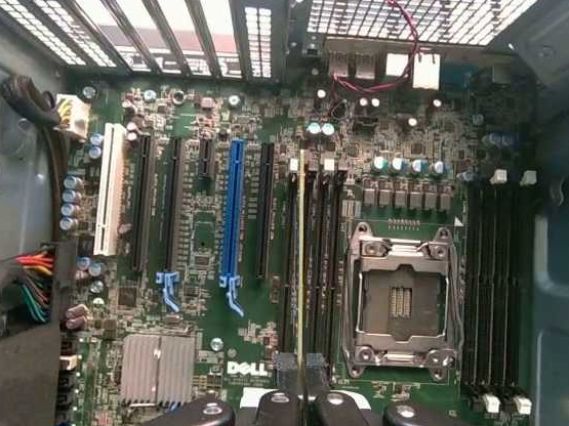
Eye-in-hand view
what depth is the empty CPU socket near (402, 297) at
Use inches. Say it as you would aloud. eleven inches
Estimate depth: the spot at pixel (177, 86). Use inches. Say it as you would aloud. eleven inches
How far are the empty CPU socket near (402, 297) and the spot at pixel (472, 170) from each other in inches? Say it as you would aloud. four inches
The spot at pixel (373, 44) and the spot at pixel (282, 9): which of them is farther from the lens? the spot at pixel (373, 44)
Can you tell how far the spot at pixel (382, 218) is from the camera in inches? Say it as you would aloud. eleven inches
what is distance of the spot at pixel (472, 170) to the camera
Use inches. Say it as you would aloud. eleven inches
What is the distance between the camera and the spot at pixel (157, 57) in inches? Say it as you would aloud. ten inches
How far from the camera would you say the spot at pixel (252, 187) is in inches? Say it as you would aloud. eleven inches
